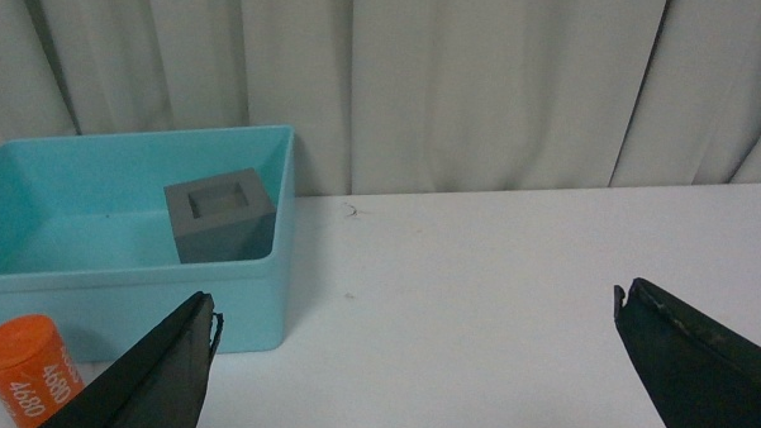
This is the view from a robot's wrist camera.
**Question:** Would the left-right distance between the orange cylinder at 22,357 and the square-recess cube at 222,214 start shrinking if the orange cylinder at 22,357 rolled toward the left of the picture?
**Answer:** No.

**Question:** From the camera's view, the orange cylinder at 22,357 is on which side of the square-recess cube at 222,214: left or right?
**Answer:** Left.

